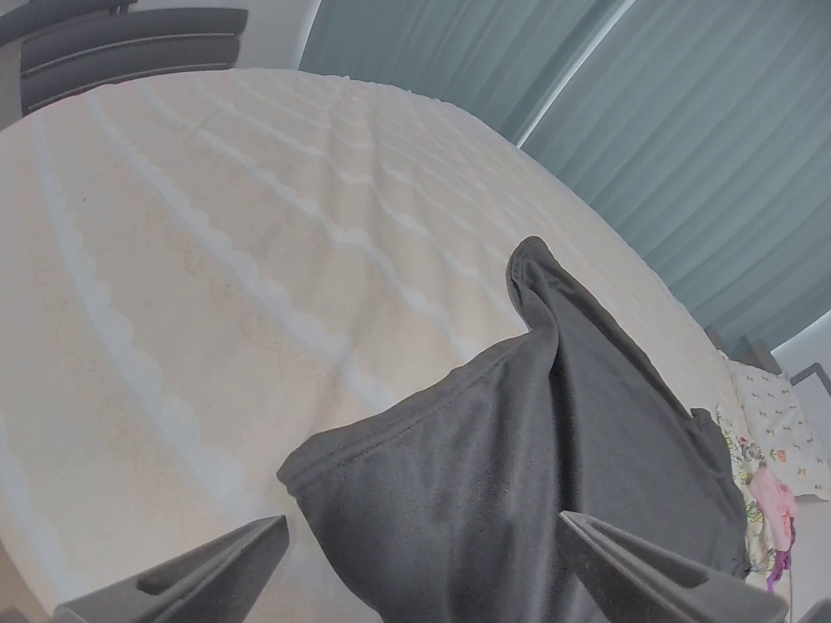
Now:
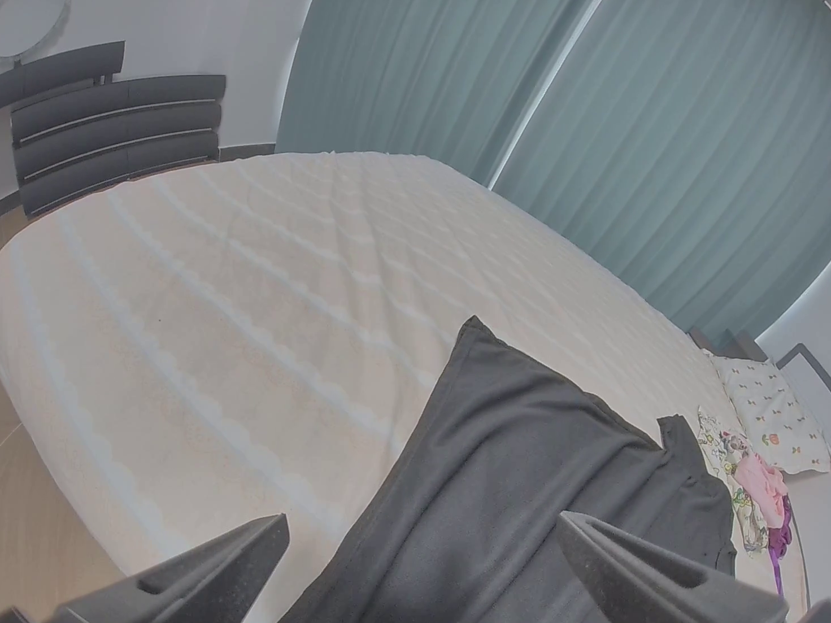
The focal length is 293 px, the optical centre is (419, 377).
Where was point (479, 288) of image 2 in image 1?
[496, 221]
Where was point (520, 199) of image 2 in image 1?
[547, 165]
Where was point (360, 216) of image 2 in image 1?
[364, 127]
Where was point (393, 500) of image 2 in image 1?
[323, 461]
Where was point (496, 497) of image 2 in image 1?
[495, 476]
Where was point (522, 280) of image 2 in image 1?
[546, 228]
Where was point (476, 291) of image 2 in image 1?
[492, 222]
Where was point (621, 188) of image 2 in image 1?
[656, 169]
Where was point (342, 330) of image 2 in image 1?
[306, 222]
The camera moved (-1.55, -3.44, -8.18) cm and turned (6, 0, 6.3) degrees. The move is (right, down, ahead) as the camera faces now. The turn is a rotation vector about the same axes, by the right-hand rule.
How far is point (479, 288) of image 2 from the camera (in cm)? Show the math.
Same point in image 1: (496, 221)
Lens distortion: too large to triangulate
Estimated depth ≈ 44.1 cm
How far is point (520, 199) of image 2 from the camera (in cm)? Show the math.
Same point in image 1: (547, 165)
Lens distortion: too large to triangulate
Estimated depth ≈ 136.3 cm
